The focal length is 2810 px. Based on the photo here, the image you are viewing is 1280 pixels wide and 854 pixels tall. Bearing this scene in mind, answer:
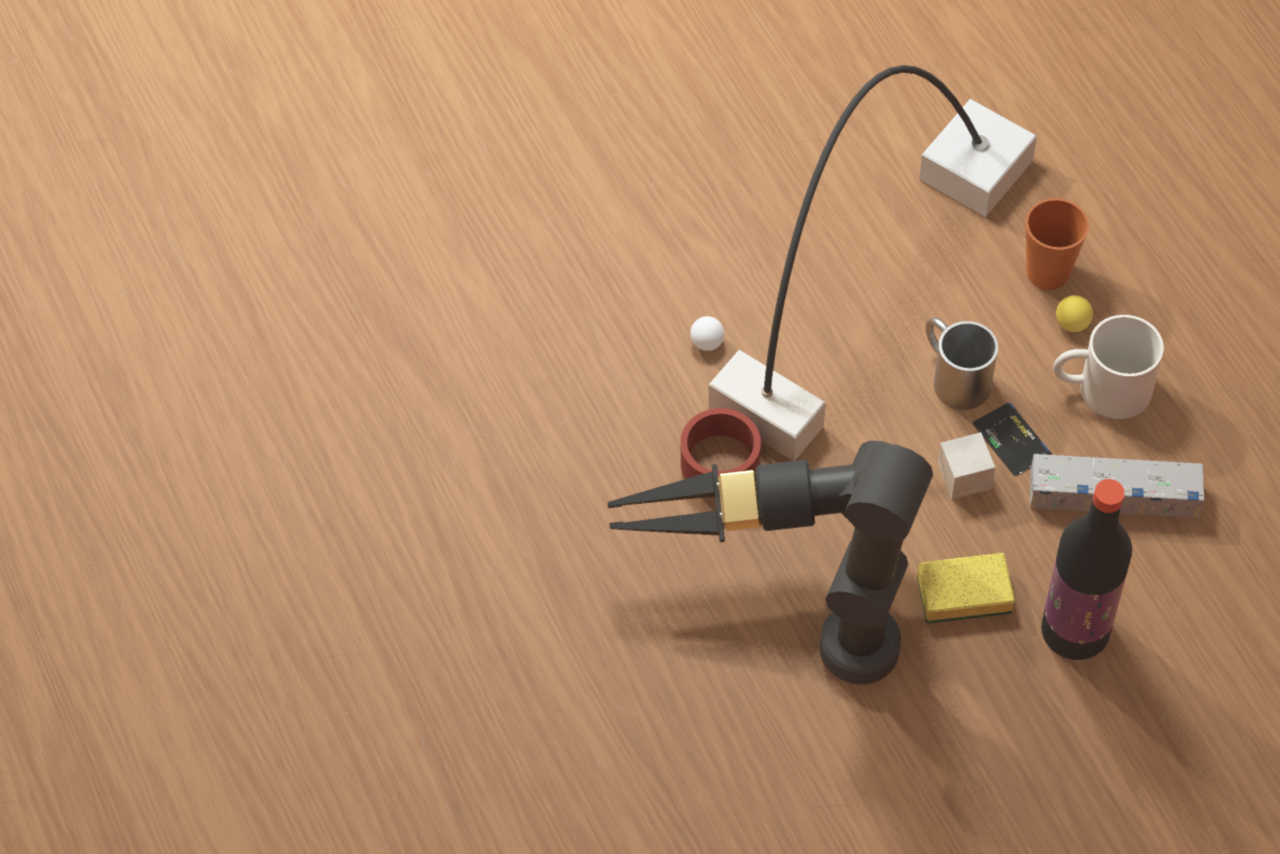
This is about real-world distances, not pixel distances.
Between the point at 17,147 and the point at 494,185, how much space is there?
0.596 m

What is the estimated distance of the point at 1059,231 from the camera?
10.909ft

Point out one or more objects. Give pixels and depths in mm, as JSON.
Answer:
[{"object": "ball", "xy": [707, 333], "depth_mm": 3270}]

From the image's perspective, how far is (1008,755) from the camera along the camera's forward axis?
9.915 ft

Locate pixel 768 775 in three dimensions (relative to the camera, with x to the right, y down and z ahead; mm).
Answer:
(138, 374, 3015)

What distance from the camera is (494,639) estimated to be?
10.192 feet

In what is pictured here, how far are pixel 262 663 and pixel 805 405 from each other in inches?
26.59

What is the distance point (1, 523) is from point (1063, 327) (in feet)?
4.090

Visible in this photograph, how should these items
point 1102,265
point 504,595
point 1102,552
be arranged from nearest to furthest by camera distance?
point 1102,552 → point 504,595 → point 1102,265

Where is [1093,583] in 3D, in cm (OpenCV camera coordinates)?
(47.3, 16.3, 293.1)

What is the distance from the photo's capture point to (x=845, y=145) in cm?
345.6

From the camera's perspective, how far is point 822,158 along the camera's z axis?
3.117 metres

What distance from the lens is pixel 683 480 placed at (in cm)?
306.4

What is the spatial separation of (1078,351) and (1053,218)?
0.646 ft

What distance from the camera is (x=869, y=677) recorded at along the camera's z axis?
3053 millimetres

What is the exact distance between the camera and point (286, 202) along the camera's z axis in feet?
11.238

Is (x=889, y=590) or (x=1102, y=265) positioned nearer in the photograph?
(x=889, y=590)
